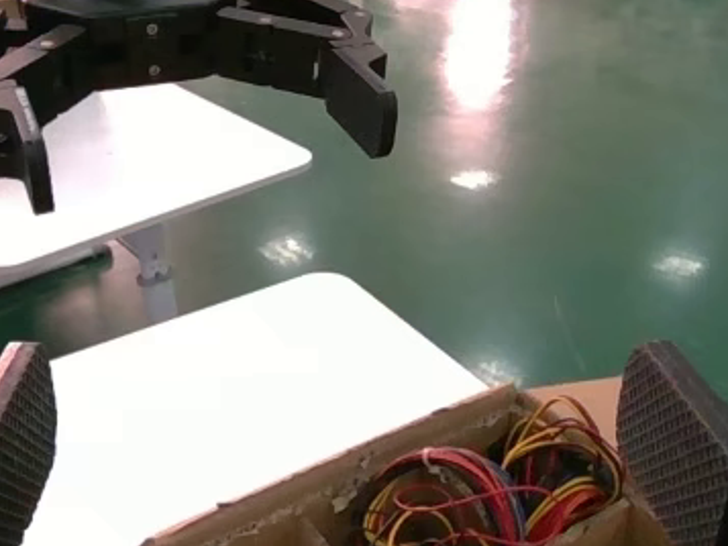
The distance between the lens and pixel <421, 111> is 3.51 m.
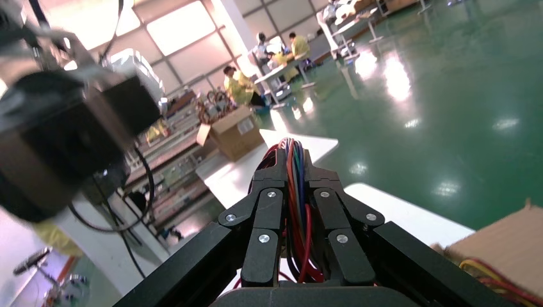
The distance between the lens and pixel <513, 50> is 2.80 m.
